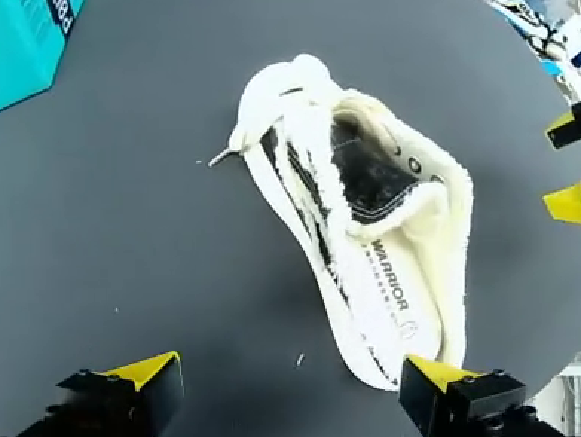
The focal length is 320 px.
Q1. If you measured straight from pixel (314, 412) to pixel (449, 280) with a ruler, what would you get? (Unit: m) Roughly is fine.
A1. About 0.13 m.

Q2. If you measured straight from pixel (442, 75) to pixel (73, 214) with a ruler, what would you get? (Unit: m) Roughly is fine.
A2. About 0.42 m.

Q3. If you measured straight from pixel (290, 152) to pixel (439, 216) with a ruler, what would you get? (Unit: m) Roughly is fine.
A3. About 0.09 m.

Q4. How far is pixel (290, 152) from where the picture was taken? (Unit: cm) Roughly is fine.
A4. The depth is 19 cm.

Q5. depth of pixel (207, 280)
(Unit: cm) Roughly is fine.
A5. I'd say 21 cm.

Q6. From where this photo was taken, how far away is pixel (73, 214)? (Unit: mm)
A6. I'd estimate 210 mm.

